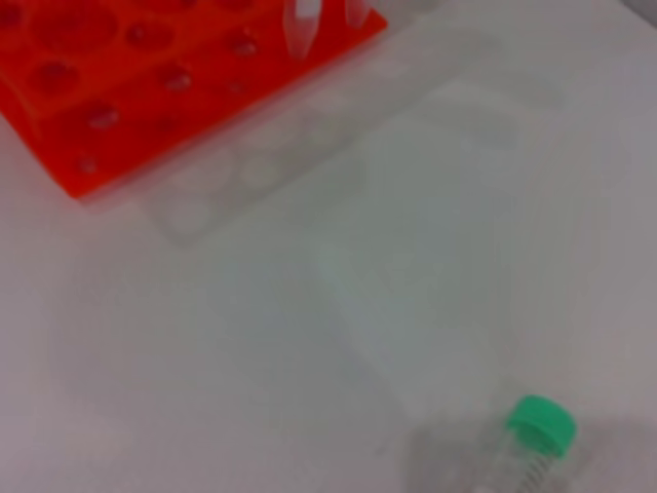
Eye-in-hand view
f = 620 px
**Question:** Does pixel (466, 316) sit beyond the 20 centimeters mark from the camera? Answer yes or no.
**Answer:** Yes.

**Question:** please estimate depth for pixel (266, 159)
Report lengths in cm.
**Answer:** Depth: 27.9 centimeters.

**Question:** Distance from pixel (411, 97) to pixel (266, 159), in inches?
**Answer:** Approximately 3.2 inches.

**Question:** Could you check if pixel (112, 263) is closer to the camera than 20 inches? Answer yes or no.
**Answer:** Yes.

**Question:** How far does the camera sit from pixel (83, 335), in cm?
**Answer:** 23.0 centimeters or so.

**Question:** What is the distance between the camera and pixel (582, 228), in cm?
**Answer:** Maybe 28.4 centimeters.

